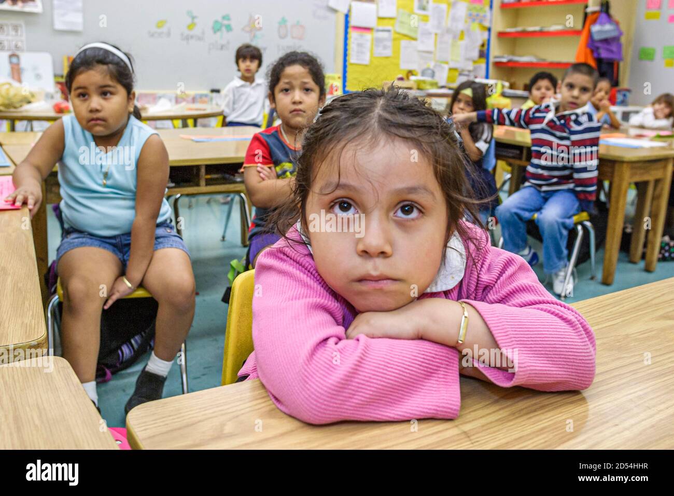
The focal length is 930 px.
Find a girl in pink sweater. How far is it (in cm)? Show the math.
Location: (397, 279)
Edge pixels: (306, 136), (460, 406)
Size in pixels = √((460 − 306)² + (406 − 136)²) = 311 px
Real size ≈ 35.5 cm
Depth = focal length × real size / size in pixels = 930 × 35.5 / 311 = 106.2 cm
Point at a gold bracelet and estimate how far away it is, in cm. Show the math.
Location: (463, 324)
Edge pixels: (461, 343), (464, 303)
Size in pixels = √((464 − 461)² + (343 − 303)²) = 40 px
Real size ≈ 4.6 cm
Depth = focal length × real size / size in pixels = 930 × 4.6 / 40 = 107.0 cm
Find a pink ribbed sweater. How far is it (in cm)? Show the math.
Location: (403, 365)
Edge pixels: (255, 346), (592, 338)
Size in pixels = √((592 − 255)² + (346 − 338)²) = 337 px
Real size ≈ 38.0 cm
Depth = focal length × real size / size in pixels = 930 × 38.0 / 337 = 104.9 cm
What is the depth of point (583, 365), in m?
1.053
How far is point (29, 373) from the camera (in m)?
1.040
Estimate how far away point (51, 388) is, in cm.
101.7
